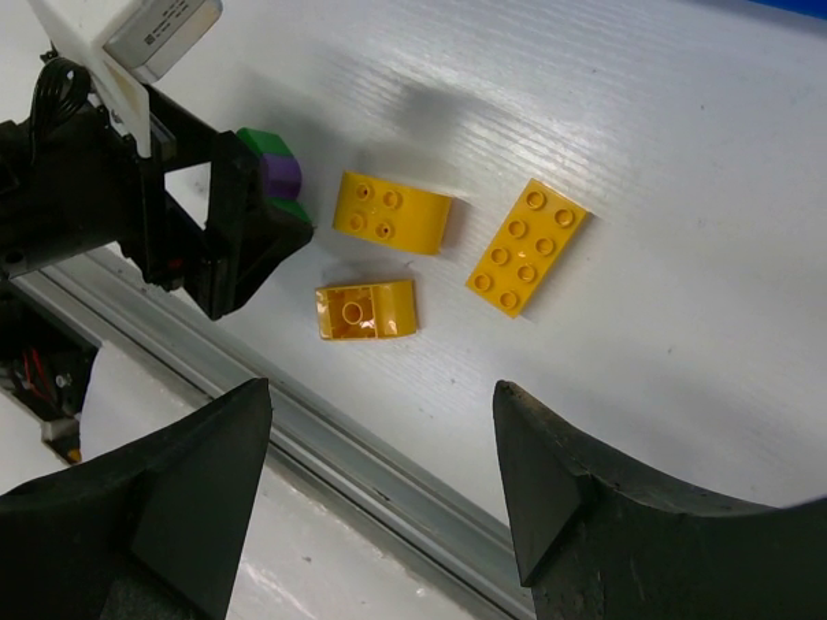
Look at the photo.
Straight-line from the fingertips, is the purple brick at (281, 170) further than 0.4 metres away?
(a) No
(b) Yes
(a)
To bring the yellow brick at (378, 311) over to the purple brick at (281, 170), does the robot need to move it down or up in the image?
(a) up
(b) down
(a)
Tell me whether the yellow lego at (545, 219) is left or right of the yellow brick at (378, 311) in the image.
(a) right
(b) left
(a)
